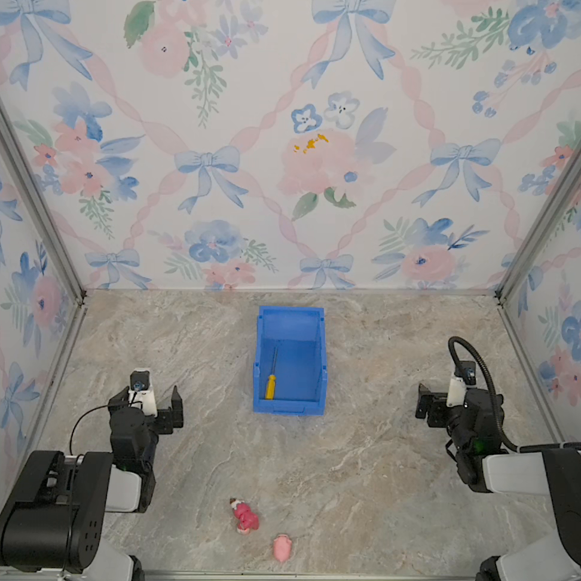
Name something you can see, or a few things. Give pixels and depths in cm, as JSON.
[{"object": "small pink toy", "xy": [283, 546], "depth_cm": 80.5}, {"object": "pink red toy figure", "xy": [247, 520], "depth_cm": 81.9}]
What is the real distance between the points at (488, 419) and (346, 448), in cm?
31.2
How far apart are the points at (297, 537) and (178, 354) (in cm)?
50.6
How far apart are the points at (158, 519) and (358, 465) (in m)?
0.412
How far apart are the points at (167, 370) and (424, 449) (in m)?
0.606
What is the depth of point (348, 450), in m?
0.939
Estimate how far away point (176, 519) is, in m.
0.854
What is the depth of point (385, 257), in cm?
117.8
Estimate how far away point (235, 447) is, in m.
0.945
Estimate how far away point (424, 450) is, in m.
0.937
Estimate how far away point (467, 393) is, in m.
0.762
